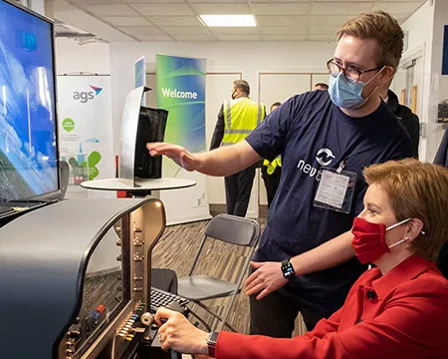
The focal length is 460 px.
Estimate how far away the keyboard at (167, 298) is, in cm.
162.6
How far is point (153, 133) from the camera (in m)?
2.184
